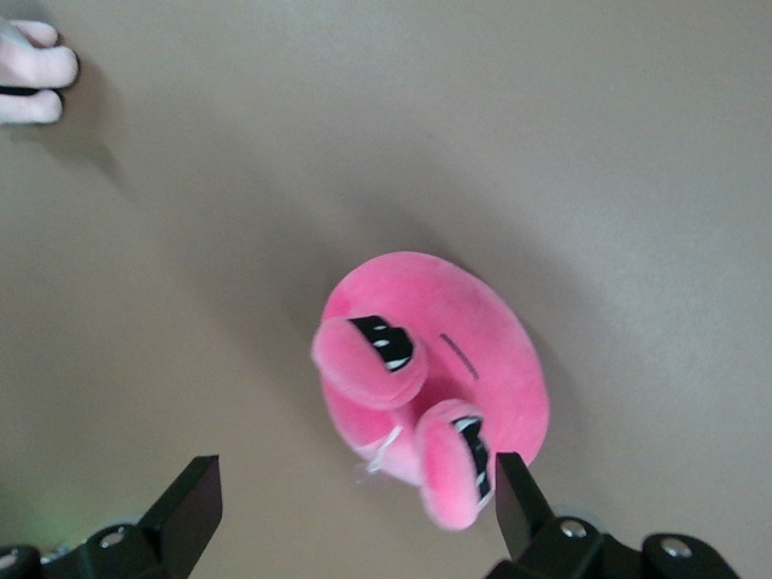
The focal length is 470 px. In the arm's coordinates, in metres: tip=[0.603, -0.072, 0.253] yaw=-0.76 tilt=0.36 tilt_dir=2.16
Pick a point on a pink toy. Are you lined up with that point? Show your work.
Pink toy: pixel (427, 362)
Where the gripper would land: (435, 387)
Error right in the image ≈ -0.005 m
Error up in the image ≈ 0.014 m
Image right, in the arm's axes = (cos(yaw), sin(yaw)) = (cos(-0.76), sin(-0.76)) = (0.725, -0.689)
Image up, in the arm's axes = (-sin(yaw), cos(yaw)) = (0.689, 0.725)
Move = error right × image right + error up × image up = -0.005 × (0.725, -0.689) + 0.014 × (0.689, 0.725) = (0.006, 0.014) m
New position = tip + move = (0.603, -0.072) + (0.006, 0.014) = (0.609, -0.058) m
Length of the move = √(0.006² + 0.014²) = 0.015 m
Lined up (within 0.02 m)? 0.015 < 0.02, so yes
